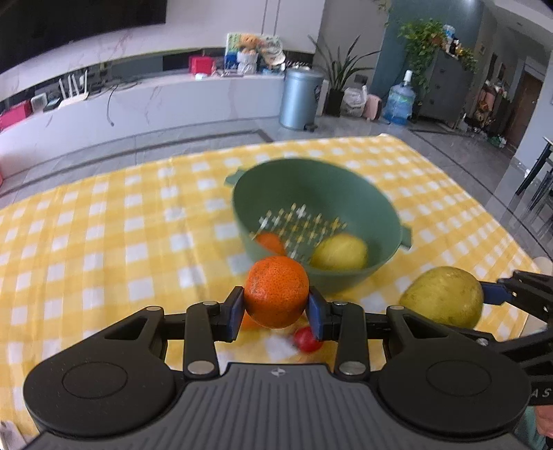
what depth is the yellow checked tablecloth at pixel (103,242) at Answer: 292 millimeters
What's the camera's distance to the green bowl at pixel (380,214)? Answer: 317 millimeters
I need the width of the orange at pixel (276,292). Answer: 34 millimeters
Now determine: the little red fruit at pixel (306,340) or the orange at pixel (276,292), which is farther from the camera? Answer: The little red fruit
